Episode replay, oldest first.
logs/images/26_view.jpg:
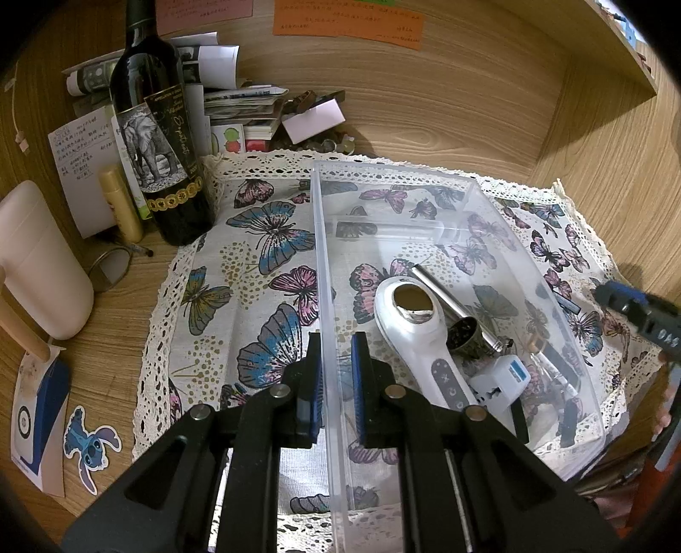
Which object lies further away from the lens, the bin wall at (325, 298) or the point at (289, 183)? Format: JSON {"estimate": "point at (289, 183)"}
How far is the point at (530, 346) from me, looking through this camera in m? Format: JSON {"estimate_m": 0.178}
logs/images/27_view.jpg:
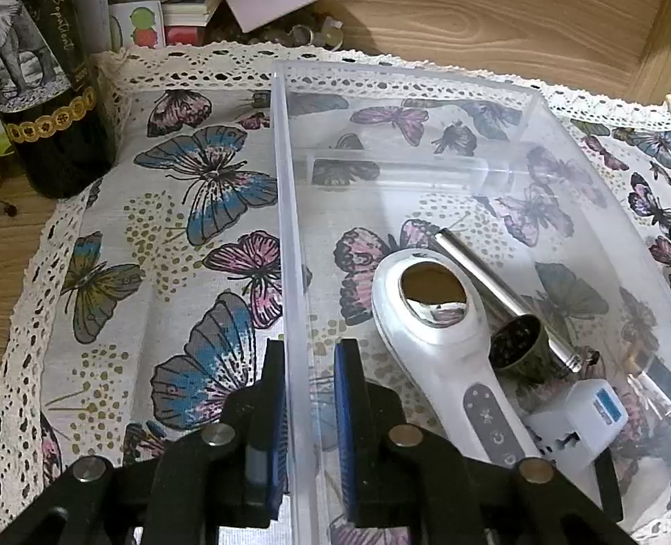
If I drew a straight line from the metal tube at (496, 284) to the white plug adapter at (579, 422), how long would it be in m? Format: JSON {"estimate_m": 0.083}
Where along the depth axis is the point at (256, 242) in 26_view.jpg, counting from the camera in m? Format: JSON {"estimate_m": 0.239}
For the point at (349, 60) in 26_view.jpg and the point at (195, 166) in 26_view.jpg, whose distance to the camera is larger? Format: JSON {"estimate": "point at (349, 60) in 26_view.jpg"}
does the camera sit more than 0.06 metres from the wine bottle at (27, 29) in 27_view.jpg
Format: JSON {"estimate": true}
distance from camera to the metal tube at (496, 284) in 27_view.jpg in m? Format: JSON {"estimate_m": 0.200}
